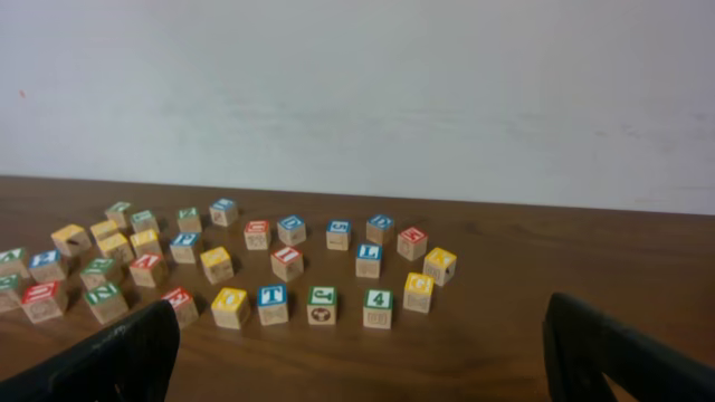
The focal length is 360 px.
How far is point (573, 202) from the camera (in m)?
0.609
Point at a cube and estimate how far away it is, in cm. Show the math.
Location: (440, 260)
Edges: (428, 256), (453, 275)
Span in pixels = √((453 - 428)² + (275 - 256)²) = 31 px
Real span ≈ 3.9 cm
Depth = focal length × real span / span in pixels = 360 × 3.9 / 31 = 45.3 cm
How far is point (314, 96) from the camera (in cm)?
57.5
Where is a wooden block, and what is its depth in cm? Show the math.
Location: (286, 258)
Edges: (272, 271), (301, 256)
Span in pixels = √((301 - 272)² + (271 - 256)²) = 33 px
Real span ≈ 4.4 cm
Depth = focal length × real span / span in pixels = 360 × 4.4 / 33 = 48.0 cm
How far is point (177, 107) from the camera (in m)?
0.615
